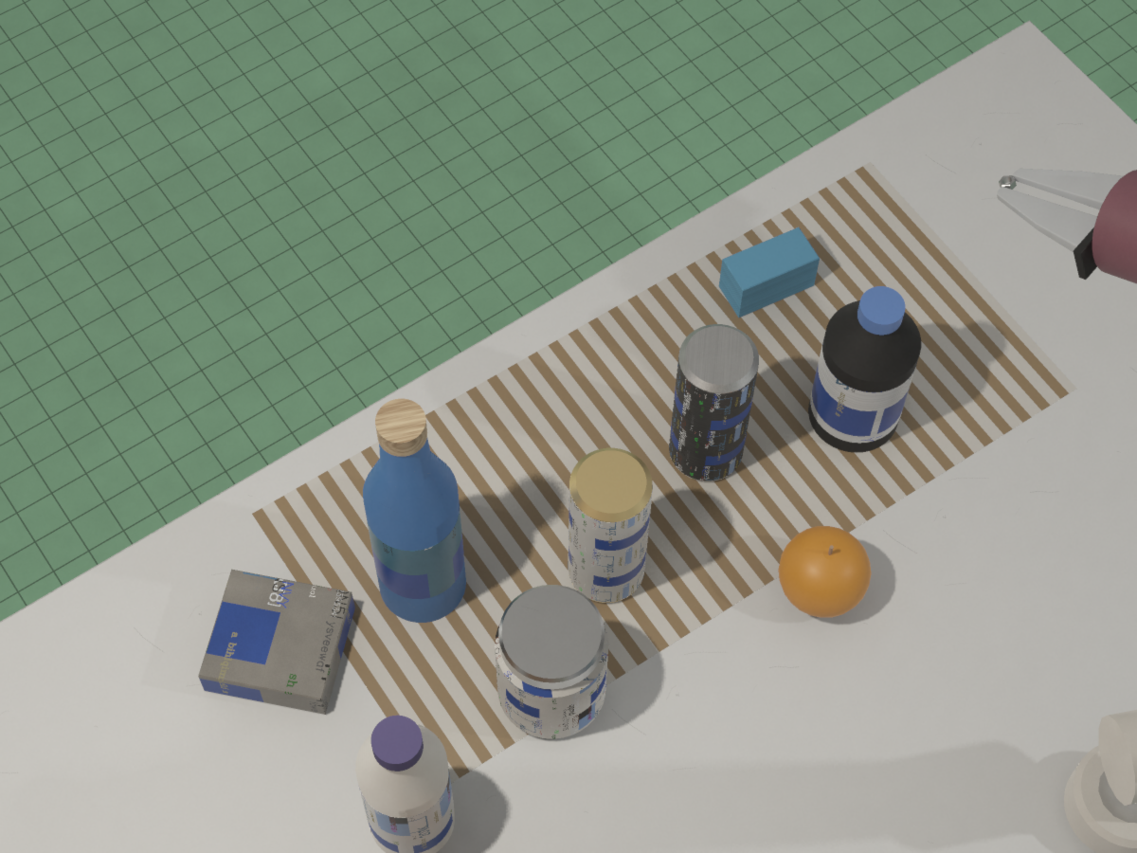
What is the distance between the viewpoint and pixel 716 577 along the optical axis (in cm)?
138.3

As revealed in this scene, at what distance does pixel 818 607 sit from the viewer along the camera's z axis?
4.377 ft

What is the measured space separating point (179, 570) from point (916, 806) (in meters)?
0.525

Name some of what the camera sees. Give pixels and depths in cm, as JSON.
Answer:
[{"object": "can", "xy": [712, 401], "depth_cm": 131.4}, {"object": "box", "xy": [278, 642], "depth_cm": 132.7}]

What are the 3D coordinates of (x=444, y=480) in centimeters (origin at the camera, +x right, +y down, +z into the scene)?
(-7.7, 3.3, 124.0)

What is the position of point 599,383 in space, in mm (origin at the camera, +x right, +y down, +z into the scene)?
(22, -31, 1457)

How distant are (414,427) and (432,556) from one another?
5.22 inches

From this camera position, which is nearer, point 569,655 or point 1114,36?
point 569,655

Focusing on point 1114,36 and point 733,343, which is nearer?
point 733,343

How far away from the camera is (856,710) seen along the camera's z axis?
1.337m

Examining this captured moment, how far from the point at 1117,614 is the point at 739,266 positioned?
0.364m

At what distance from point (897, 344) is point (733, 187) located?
1.025m

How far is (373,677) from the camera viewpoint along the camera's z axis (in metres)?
1.346

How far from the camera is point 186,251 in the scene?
2285 mm

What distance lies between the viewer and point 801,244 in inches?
57.94

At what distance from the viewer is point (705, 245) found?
151.7 centimetres

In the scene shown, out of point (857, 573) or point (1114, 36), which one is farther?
point (1114, 36)

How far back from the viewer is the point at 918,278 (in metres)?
1.504
